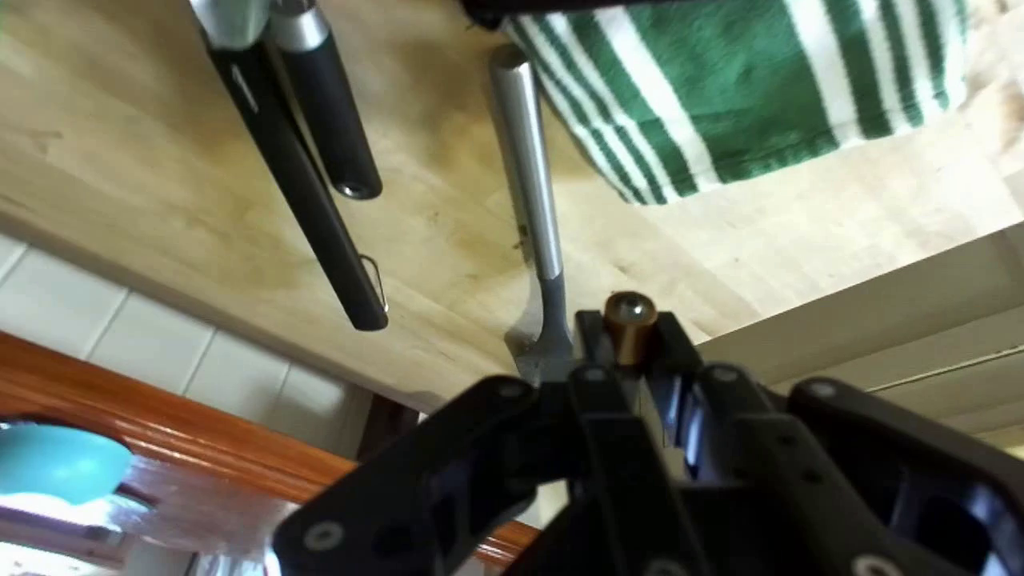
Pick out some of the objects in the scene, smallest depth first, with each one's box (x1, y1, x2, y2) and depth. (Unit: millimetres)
- green striped towel: [503, 0, 966, 204]; 266 mm
- metal spatula: [490, 45, 576, 385]; 300 mm
- turquoise bowl: [0, 423, 132, 505]; 329 mm

